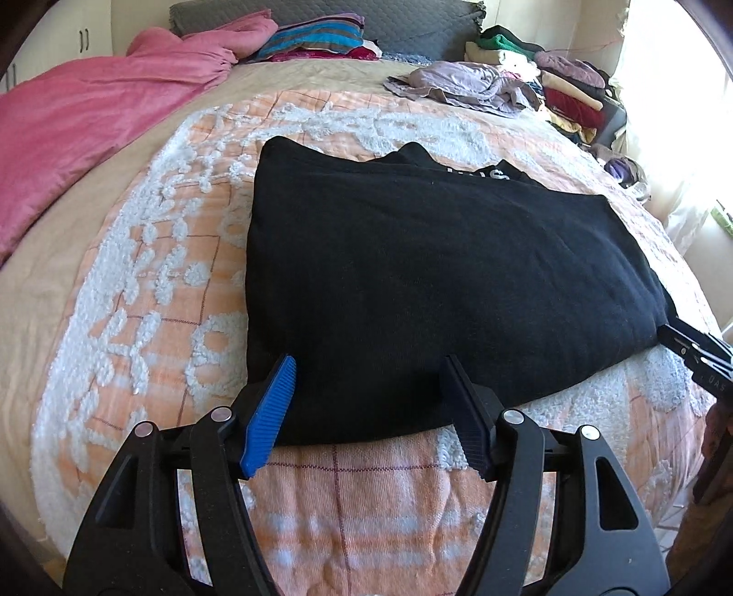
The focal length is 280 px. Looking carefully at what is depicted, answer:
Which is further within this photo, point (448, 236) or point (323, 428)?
point (448, 236)

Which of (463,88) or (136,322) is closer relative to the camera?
(136,322)

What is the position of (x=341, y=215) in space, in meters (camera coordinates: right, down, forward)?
(-0.015, -0.048, 0.170)

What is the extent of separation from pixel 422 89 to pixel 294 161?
55.7cm

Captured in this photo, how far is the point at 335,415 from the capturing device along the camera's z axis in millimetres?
112

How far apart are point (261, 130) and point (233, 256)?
25.7cm

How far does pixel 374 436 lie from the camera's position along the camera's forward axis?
11.2 centimetres

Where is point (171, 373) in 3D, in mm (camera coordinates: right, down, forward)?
(-106, 44, 122)

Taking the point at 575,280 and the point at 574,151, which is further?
the point at 574,151

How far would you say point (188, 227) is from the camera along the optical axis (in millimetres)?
193

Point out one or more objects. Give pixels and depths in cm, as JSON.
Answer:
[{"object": "bed", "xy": [151, 293], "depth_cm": 15.3}, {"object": "black garment", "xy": [435, 274], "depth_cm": 14.8}]

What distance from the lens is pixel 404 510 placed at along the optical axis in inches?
3.86

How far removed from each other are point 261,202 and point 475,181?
18.8cm

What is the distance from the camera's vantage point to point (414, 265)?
150mm

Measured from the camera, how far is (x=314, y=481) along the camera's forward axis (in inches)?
4.07

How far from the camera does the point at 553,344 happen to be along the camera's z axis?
0.132 m

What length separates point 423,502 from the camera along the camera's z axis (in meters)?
0.100

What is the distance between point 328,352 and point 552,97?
1.894 metres
